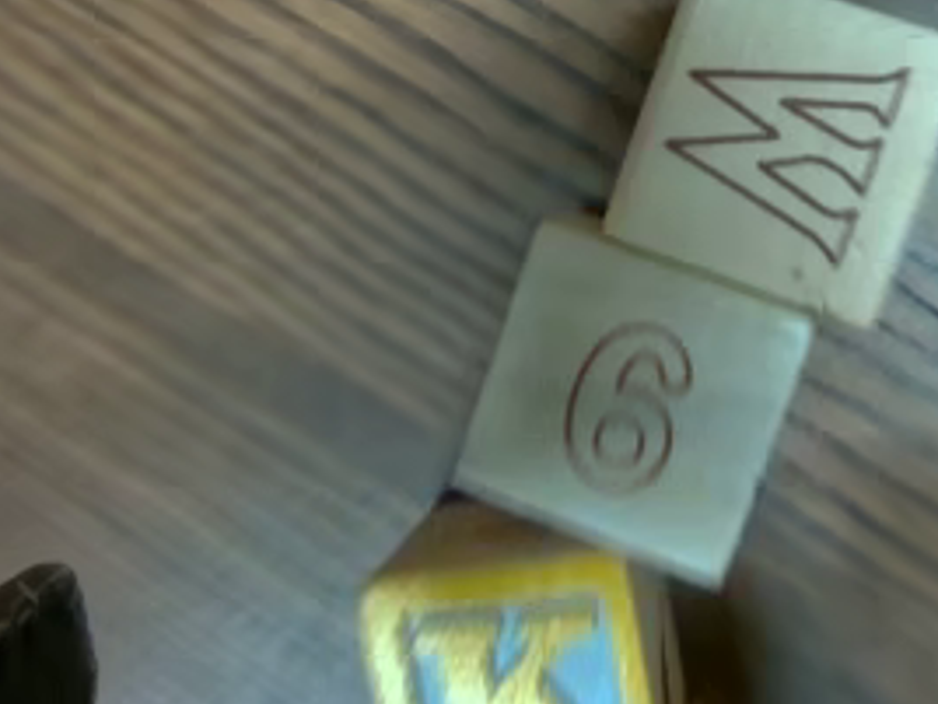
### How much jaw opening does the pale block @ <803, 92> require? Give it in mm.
29 mm

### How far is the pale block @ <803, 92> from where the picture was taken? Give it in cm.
11.3 cm

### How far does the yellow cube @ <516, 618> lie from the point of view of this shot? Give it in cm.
11.9 cm

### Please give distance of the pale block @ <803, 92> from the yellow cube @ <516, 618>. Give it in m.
0.062 m

